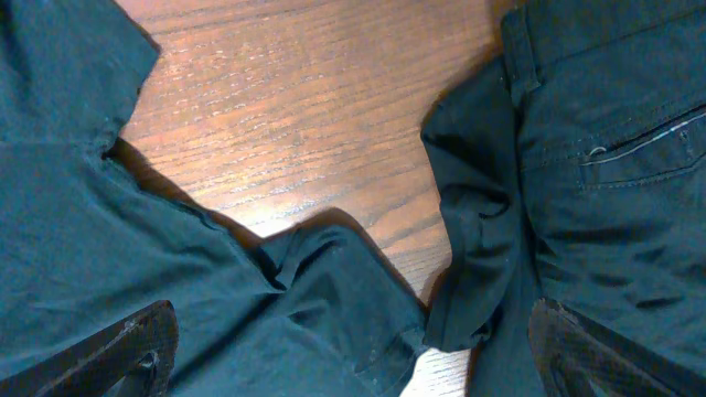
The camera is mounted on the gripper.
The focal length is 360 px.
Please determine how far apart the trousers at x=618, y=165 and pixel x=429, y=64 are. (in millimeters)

about 138 mm

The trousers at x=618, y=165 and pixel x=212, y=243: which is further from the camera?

pixel x=212, y=243

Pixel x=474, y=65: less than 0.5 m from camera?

yes

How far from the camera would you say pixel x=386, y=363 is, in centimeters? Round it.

about 29 cm

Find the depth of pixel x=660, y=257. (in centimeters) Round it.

about 23 cm

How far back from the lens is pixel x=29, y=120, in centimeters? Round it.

about 26 cm

